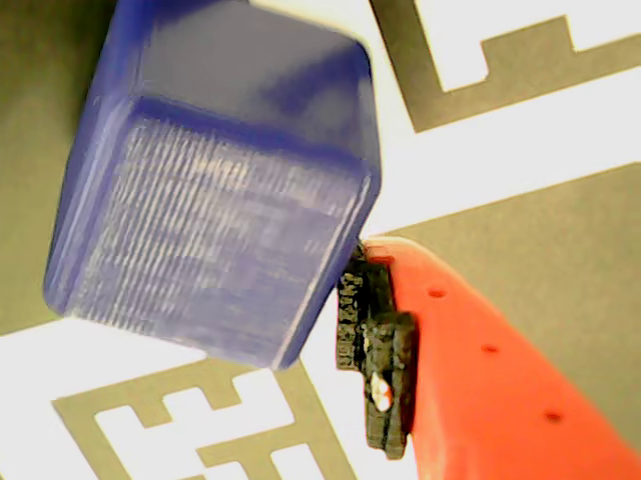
Next: point column 436, row 100 or point column 170, row 424, which is closer to the camera?
Point column 436, row 100.
Work out how far point column 601, row 193 is from point column 324, row 361. I need it in m. Roughly is fine.
~0.04m.
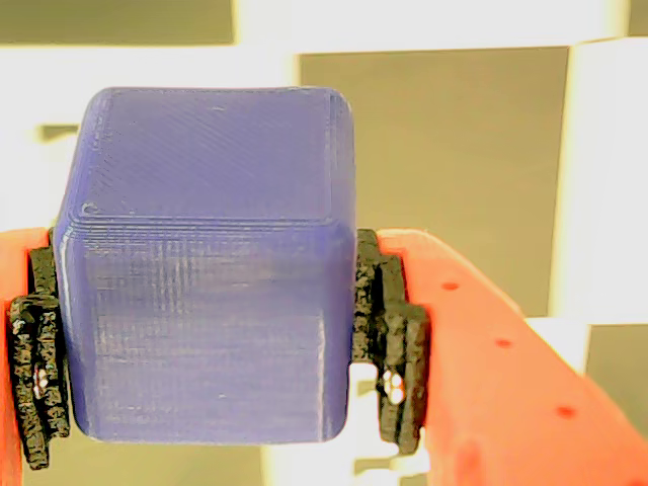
Work out how far point column 392, row 160 is from point column 528, row 138. I need it in m. Roughly is fine.
~0.04m.
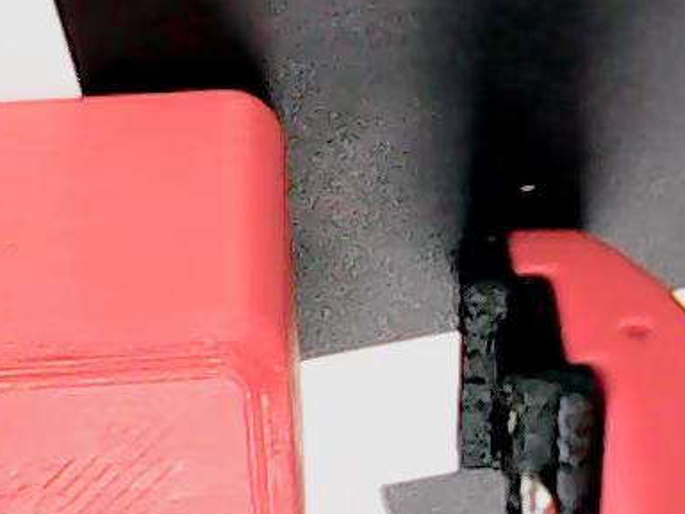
Work out how far point column 31, row 240 is from point column 384, row 81. I need it in m. Roughly is fine.
~0.04m.
